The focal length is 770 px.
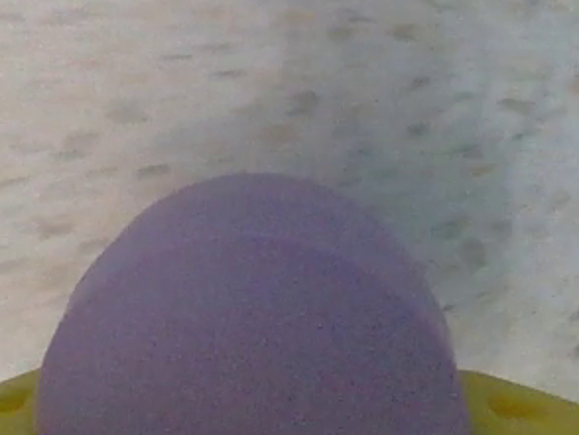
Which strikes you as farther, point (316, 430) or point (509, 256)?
point (509, 256)

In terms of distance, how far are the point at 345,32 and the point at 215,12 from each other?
2.0 centimetres

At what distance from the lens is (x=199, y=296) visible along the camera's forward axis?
7.0 centimetres

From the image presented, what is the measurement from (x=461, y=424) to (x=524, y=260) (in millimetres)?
54

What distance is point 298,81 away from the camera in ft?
0.376

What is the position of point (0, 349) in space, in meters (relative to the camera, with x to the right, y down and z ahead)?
(-0.049, 0.022, 0.131)

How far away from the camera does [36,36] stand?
115 mm

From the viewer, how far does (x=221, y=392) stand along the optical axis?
0.071 meters

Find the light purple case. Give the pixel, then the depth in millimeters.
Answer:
(253,374), 70 millimeters

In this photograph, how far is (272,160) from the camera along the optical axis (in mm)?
118

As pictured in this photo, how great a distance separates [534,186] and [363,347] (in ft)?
0.190

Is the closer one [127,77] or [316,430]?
[316,430]

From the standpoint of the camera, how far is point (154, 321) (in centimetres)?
7.1

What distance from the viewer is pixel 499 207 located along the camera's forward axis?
0.387 feet

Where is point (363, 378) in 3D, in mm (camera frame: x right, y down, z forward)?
(6, 14, 70)

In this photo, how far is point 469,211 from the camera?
0.119 meters

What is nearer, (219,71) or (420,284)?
(420,284)

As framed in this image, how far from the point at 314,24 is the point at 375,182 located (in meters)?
0.026
